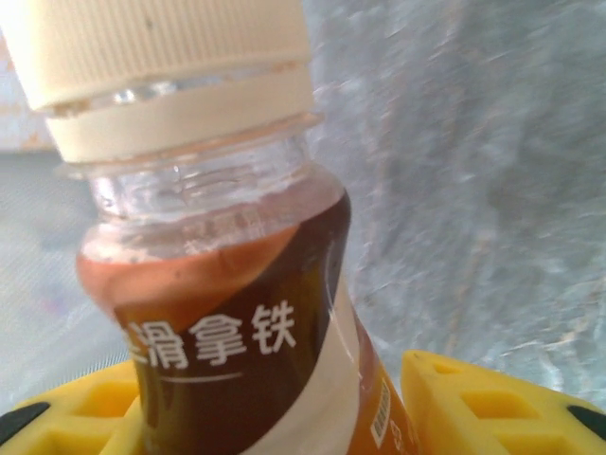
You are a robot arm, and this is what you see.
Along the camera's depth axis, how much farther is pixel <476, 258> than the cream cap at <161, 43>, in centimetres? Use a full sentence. Relative to the cream cap at <161, 43>, pixel <476, 258> is further back by 9.0cm.
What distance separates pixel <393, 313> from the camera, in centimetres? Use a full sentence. Pixel <393, 313> sits 17.8cm from the camera.
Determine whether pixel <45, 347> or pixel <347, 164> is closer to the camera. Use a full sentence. Between pixel <45, 347> and pixel <347, 164>, the lens is nearest to pixel <347, 164>.
